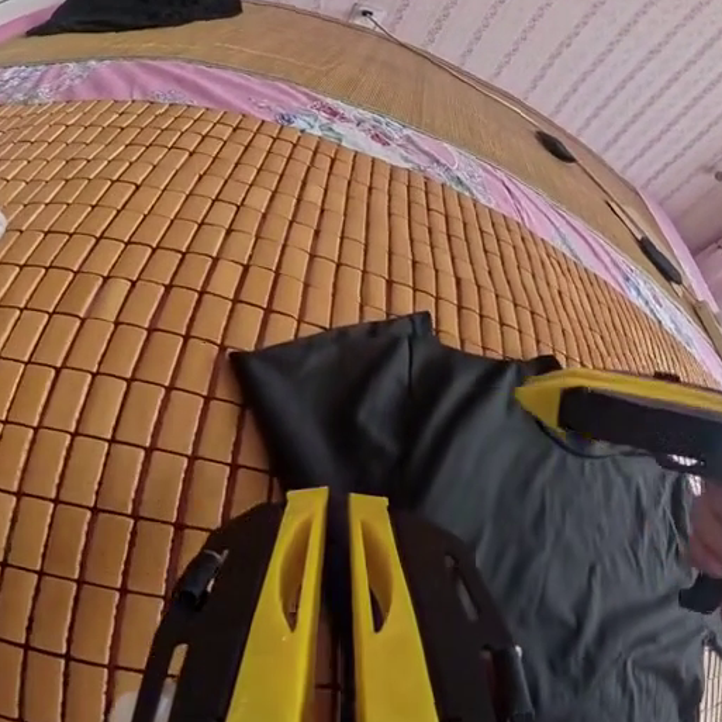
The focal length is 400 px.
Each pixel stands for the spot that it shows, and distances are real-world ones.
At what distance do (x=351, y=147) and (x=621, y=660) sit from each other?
0.66m

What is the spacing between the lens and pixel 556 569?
0.885ft

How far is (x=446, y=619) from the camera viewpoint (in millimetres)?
67

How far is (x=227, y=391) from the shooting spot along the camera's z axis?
248 millimetres

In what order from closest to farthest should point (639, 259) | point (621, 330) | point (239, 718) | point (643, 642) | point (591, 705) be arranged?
point (239, 718) < point (591, 705) < point (643, 642) < point (621, 330) < point (639, 259)

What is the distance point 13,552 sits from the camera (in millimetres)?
145

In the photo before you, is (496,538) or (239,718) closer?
(239,718)

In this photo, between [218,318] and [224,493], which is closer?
[224,493]

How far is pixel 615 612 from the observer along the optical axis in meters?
0.26

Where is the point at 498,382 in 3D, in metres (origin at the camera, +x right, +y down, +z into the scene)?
(0.119, 0.014, 0.337)

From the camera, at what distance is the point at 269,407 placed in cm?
24.4

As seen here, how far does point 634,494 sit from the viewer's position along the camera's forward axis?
14.32 inches

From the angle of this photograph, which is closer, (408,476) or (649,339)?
(408,476)

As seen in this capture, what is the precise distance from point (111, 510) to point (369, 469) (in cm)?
15.9

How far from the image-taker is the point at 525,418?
341mm

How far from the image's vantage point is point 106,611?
0.15 metres

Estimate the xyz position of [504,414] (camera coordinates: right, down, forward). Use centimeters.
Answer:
(12.2, 4.0, 32.5)

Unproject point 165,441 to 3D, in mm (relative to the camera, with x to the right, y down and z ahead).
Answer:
(-116, 42, 214)

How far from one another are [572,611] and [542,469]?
12.6 centimetres

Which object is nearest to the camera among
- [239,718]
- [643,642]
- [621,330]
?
[239,718]

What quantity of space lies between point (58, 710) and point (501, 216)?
2.282 ft

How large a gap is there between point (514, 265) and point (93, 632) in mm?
547
